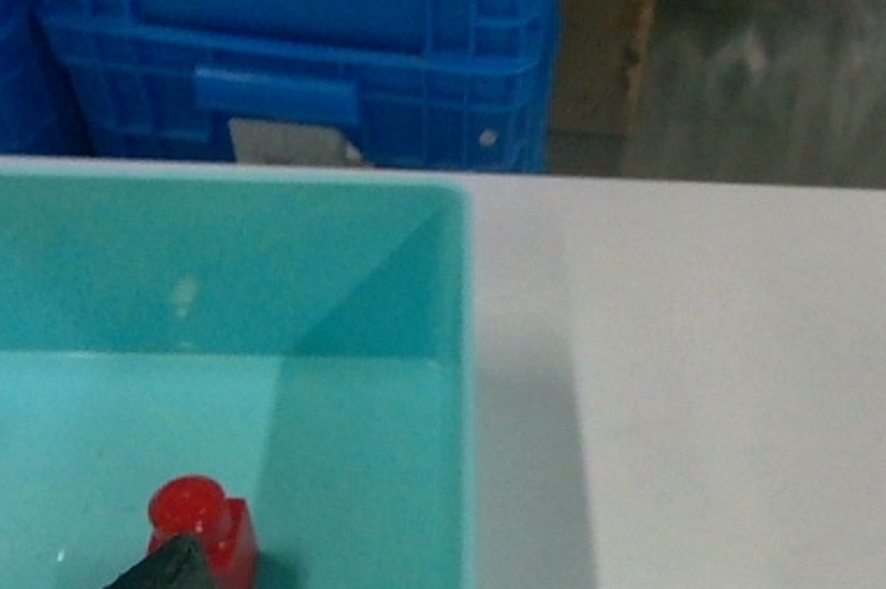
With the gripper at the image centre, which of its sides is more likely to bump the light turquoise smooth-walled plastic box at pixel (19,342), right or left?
left
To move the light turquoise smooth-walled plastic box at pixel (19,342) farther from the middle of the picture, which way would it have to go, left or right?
left
